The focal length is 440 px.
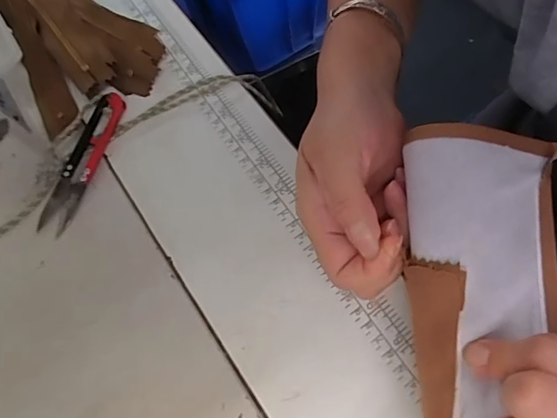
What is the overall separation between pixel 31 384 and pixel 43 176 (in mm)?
132

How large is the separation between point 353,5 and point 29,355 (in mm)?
298

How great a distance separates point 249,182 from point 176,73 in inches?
4.47

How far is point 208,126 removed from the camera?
0.329 meters

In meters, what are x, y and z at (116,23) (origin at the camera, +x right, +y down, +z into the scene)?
(-0.126, -0.148, 0.361)

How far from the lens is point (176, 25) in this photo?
36.7 cm

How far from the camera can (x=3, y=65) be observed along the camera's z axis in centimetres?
28.6

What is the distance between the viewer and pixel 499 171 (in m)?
0.215

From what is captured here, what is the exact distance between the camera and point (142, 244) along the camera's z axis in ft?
0.998

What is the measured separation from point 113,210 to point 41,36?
164 mm

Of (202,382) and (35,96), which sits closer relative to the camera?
(202,382)

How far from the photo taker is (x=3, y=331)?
0.977 ft

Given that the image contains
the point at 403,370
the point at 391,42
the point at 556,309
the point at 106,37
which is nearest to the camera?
the point at 556,309

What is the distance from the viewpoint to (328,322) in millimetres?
266

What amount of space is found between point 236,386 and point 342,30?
0.761 feet

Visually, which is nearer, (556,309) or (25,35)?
(556,309)

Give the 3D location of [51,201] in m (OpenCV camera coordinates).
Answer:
(-0.152, -0.006, 0.324)

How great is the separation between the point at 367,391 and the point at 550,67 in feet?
0.722

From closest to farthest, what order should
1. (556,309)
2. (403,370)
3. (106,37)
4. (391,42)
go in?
1. (556,309)
2. (403,370)
3. (391,42)
4. (106,37)

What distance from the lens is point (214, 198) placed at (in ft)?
1.023

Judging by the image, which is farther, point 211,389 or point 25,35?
point 25,35

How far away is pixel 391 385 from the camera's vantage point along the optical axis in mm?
249

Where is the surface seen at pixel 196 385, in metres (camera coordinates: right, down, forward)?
(-0.045, 0.101, 0.267)
